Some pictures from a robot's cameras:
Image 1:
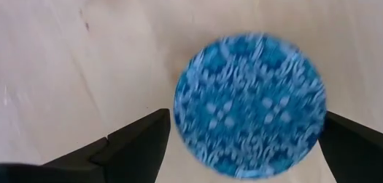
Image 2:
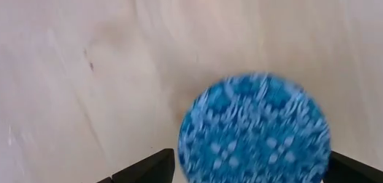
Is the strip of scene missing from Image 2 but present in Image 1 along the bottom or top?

bottom

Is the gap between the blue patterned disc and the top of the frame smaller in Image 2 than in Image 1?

no

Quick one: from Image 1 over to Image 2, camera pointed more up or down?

up

